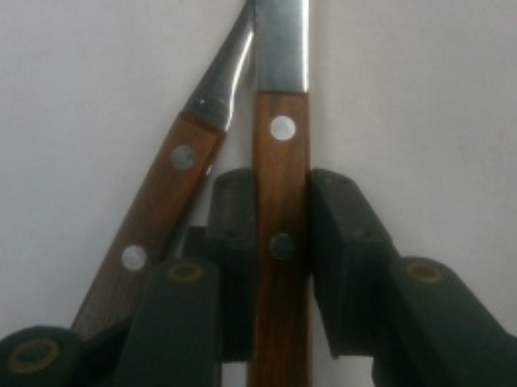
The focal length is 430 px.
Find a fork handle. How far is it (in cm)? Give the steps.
Location: (162, 205)
Opposite edges: (124, 219), (170, 242)
Apparent span = √((170 − 124)² + (242 − 219)²) = 51 px
Physical span ≈ 1.1 cm
Depth = focal length × physical span ÷ apparent span = 430 × 1.1 ÷ 51 = 9.3 cm
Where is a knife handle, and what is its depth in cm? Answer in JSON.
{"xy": [280, 183], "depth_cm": 8.6}
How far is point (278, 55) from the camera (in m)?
0.089
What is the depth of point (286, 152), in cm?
8.6
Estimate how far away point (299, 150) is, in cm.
8.6
